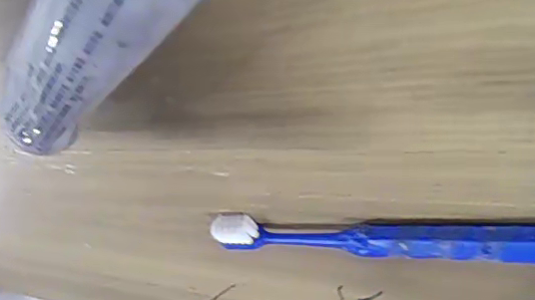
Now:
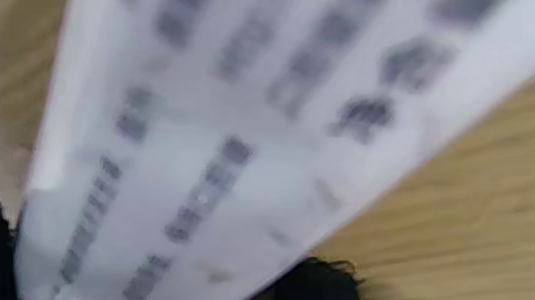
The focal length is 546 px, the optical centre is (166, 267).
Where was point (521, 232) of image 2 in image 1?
[291, 68]
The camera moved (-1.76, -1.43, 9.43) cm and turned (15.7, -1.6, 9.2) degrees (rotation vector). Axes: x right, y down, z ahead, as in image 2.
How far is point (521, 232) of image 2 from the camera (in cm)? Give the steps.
In image 1: (291, 68)
Lens distortion: small
With the camera's turn undone = (291, 68) rotated by (-15.7, 1.6, -9.2) degrees = (279, 207)
Disparity in x = 279 − 521 = -242 px
Pixels from centre = 279 − 166 = 113 px
Depth = (focal length × move right − pixels from centre × move ahead) / disparity = (546 × (-1.76) − 113 × 9.43) / (-242) = (-960.96 − 1065.59) / (-242) = -2026.55 / (-242) = 8.4 cm
